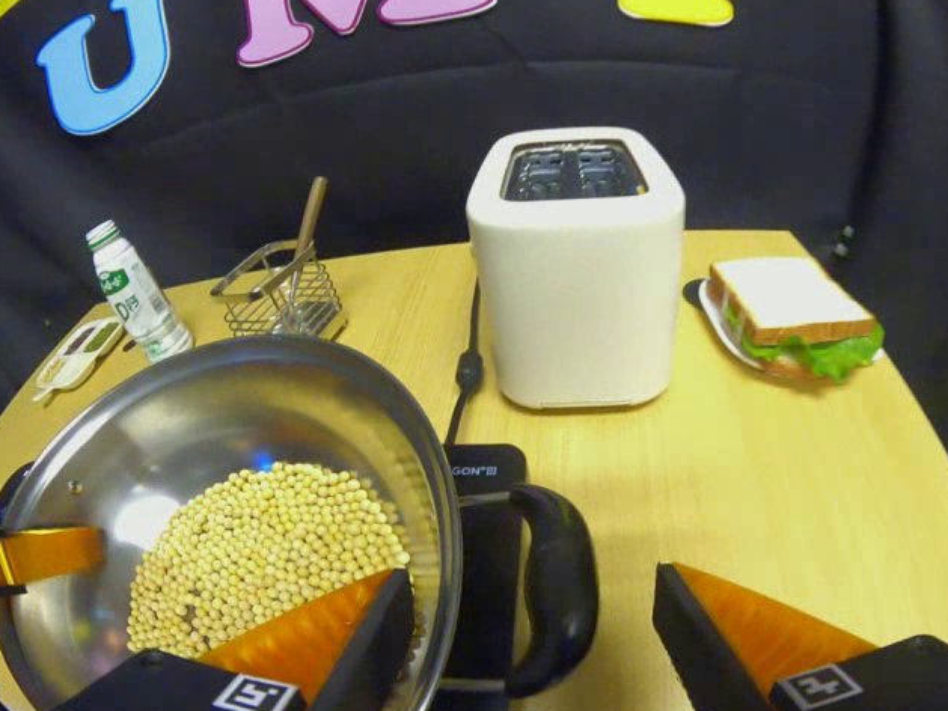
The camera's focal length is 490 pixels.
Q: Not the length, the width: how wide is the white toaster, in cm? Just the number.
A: 11.9
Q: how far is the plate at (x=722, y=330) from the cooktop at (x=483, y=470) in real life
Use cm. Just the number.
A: 24.4
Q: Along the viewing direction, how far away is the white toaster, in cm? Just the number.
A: 26.3
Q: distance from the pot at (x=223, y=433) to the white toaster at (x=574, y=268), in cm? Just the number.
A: 24.2
